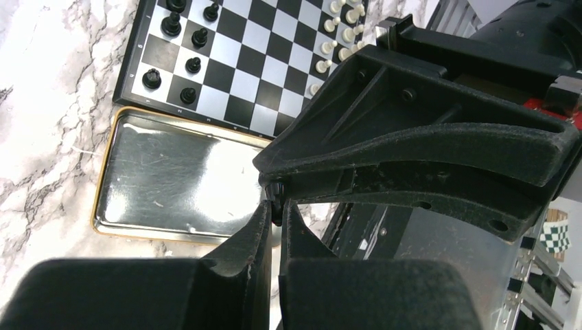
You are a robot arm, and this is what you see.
Would you say the surface at (273, 198) sits under 10 centimetres away from the camera? Answer yes or no.
no

Can you tell if the surface at (429, 68) is closer to the camera than the surface at (184, 220)? Answer yes or no.
yes

Would the surface at (27, 163) be farther from the viewpoint than the surface at (467, 168)? Answer yes or no.
yes

Find the distance between the surface at (371, 207) and the camera. Answer in cm. Roughly is fine. Write numbers in words.
forty-eight centimetres

How far away from the viewer does the surface at (545, 43) sit, in cm? Roughly is fine. Write numbers in words.
thirteen centimetres

Give the 3D distance separating the surface at (545, 43) and the surface at (27, 163). Answer in cm. Roughly is fine. Write numbers in words.
thirty-eight centimetres

In three-dimensional space, how far apart are the surface at (467, 168) and the surface at (371, 207), in cm? Roughly is fine. Write numbers in words.
thirty-five centimetres

